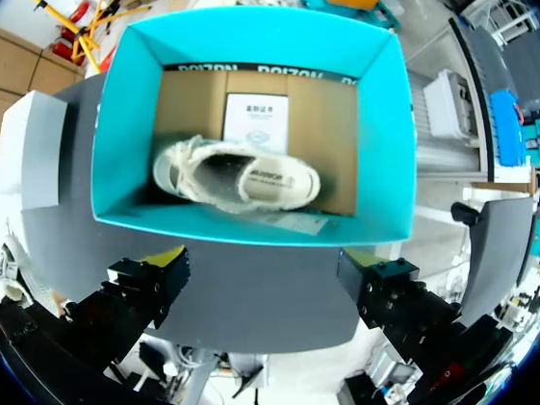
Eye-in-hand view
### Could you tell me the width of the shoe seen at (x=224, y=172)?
86 mm.

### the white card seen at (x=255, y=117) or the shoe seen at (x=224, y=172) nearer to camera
The shoe.

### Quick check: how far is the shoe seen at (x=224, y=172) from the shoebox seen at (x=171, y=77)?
230 mm.

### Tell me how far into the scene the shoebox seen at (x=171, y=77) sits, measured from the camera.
335 mm.

